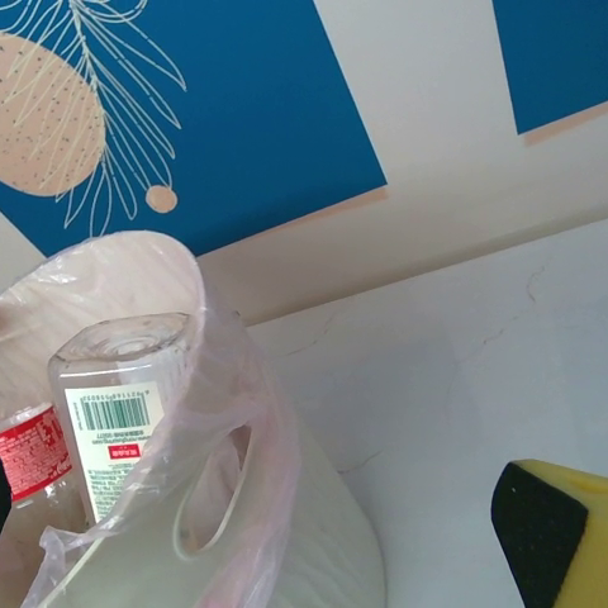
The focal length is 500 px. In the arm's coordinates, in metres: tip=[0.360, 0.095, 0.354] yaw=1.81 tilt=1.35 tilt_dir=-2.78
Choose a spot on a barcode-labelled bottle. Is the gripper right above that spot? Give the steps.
Barcode-labelled bottle: pixel (113, 419)
Going straight down, the gripper lands: below the picture
Offset right in the picture ~ -0.080 m
Offset up in the picture ~ 0.065 m
Picture right, in the arm's axes = (cos(yaw), sin(yaw)) = (cos(1.81), sin(1.81)) = (-0.237, 0.972)
Picture up, in the arm's axes = (-sin(yaw), cos(yaw)) = (-0.972, -0.237)
Move = offset right * picture right + offset up * picture up = -0.080 * (-0.237, 0.972) + 0.065 * (-0.972, -0.237) = (-0.044, -0.093) m
Goal = tip + move = (0.360, 0.095) + (-0.044, -0.093) = (0.316, 0.002) m
Distance to move = sqrt((-0.044)**2 + (-0.093)**2) = 0.103 m
Lined up (within 0.02 m)? 0.103 >= 0.02, so no
